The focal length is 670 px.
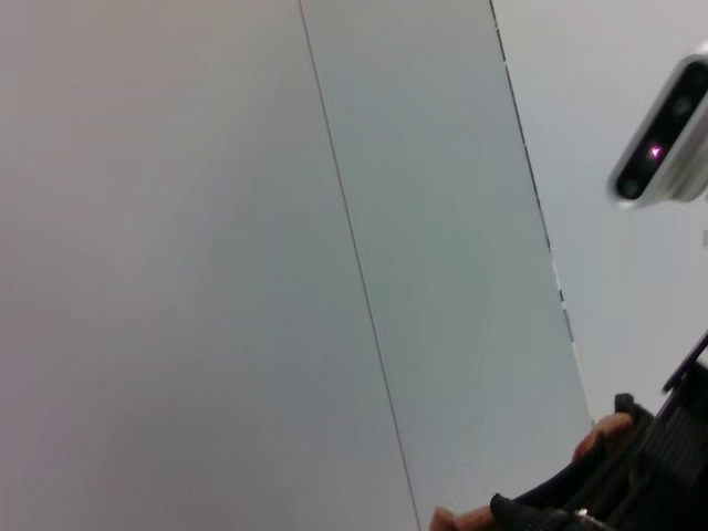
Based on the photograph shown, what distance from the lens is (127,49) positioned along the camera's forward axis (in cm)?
47.4

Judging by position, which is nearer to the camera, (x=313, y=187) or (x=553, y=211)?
(x=313, y=187)

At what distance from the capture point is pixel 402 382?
0.622 meters

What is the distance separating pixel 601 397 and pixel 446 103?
425 millimetres

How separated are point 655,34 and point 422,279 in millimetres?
421

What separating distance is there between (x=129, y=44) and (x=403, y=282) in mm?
320

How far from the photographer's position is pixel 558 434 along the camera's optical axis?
81.6 centimetres

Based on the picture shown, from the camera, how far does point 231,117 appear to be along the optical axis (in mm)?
532

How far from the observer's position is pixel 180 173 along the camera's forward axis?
1.593 ft

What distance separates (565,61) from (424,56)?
0.219 metres

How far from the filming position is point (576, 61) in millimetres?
855

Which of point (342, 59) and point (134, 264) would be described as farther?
point (342, 59)

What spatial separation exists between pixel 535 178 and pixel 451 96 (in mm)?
192

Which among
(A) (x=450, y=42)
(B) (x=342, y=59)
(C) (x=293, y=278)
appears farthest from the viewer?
(A) (x=450, y=42)

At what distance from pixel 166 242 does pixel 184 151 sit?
73 mm

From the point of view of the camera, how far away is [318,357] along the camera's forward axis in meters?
0.549

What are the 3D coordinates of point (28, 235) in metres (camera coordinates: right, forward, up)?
(-0.187, 0.399, 0.020)

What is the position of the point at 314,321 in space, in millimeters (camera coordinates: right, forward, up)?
(-26, 554, -44)

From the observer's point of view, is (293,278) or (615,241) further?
(615,241)

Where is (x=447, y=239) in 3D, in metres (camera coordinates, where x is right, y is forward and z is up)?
(0.108, 0.724, 0.031)

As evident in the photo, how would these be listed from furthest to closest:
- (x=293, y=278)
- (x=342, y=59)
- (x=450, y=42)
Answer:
(x=450, y=42) > (x=342, y=59) > (x=293, y=278)

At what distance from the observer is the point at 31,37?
42.5cm

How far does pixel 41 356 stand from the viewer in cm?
39.2
